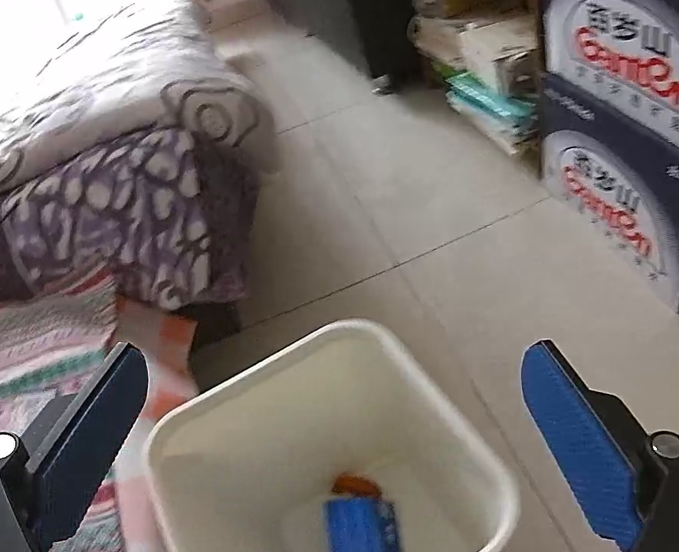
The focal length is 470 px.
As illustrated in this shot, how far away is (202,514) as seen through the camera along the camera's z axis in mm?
360

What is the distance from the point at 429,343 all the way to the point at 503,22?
0.660 metres

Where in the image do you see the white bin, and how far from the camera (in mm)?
[491, 478], 277 mm

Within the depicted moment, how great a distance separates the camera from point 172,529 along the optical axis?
0.293 m

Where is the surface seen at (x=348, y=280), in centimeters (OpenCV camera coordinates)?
(1.5, 0.8, 78.8)

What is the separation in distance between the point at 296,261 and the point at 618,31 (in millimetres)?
638

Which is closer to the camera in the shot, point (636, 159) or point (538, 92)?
point (636, 159)

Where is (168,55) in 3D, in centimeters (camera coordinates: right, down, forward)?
(-27.0, -33.8, 64.6)

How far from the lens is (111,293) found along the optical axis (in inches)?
20.33

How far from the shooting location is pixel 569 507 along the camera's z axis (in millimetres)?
462

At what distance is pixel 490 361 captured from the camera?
0.623m

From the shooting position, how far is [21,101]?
2.219 ft

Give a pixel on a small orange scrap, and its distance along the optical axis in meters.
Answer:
[357,481], 0.524 meters

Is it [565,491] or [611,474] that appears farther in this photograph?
[565,491]

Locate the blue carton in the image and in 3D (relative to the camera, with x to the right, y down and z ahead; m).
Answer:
[365,550], at (0.027, 0.292, 0.440)

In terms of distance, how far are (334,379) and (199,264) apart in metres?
0.249

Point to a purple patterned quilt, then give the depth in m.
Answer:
[31,194], 0.518 m

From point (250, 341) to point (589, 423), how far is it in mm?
699

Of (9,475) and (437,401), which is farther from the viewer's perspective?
(437,401)

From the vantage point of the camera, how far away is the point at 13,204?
1.692 feet

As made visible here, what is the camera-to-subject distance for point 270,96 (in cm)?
137.4
